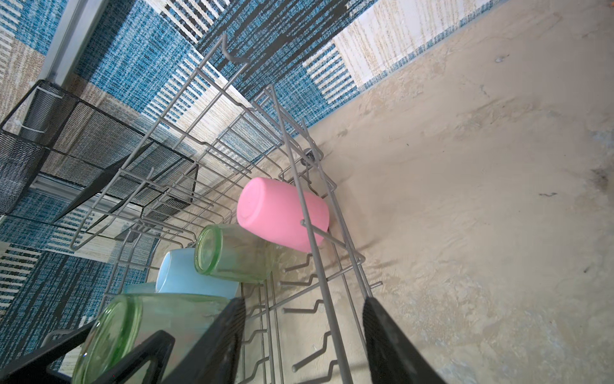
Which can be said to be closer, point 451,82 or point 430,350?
point 430,350

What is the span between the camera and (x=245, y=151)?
0.595 m

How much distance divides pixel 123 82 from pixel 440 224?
61.1cm

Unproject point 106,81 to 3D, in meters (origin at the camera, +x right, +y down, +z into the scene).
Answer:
(-0.396, -0.203, 0.433)

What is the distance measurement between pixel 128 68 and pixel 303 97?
346mm

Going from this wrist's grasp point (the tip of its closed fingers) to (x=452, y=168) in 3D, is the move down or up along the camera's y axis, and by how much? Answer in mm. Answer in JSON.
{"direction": "up", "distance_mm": 76}

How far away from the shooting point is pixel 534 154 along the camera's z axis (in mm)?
233

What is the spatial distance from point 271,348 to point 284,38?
48.4 cm

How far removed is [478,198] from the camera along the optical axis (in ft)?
0.809

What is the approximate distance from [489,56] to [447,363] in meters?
0.375

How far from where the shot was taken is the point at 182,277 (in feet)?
1.007

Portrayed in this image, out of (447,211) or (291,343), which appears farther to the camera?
(291,343)

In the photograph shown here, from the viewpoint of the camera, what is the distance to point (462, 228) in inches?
9.60

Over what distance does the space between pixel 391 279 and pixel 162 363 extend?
0.236 metres

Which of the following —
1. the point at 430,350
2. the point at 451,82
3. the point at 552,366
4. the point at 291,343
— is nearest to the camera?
the point at 552,366

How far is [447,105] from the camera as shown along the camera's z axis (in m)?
0.318

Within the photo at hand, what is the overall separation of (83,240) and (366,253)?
0.856 metres

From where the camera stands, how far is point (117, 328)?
14.8cm

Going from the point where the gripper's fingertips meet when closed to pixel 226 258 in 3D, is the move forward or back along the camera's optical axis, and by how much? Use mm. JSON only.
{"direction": "forward", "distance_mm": 183}

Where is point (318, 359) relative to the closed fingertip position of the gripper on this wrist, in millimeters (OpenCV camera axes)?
(21, 153, 182)

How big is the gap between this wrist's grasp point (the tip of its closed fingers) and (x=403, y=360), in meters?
0.044

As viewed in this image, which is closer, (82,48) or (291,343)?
(291,343)

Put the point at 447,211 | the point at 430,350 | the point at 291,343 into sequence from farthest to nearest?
the point at 291,343 > the point at 447,211 > the point at 430,350

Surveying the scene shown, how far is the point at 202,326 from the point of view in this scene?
191mm

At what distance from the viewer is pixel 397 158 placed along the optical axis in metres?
0.331

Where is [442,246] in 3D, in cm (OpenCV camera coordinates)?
(15.9, 6.1, 24.8)

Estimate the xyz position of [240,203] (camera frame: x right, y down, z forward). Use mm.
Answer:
(-78, 16, 267)
